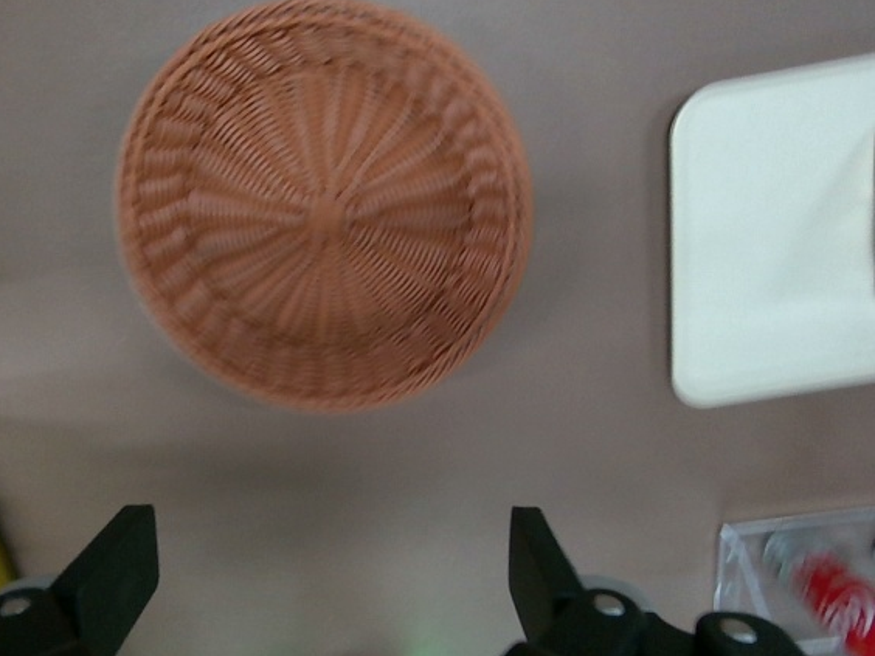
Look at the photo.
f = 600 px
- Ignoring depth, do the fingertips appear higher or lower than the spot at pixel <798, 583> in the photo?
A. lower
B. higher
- B.
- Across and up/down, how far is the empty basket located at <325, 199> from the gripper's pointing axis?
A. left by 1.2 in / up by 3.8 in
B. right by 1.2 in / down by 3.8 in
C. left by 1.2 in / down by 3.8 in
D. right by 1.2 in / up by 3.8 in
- A.
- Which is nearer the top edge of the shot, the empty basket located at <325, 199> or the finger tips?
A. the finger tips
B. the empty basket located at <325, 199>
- B.
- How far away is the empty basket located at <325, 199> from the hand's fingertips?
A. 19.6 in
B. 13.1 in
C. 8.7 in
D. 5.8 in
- B.
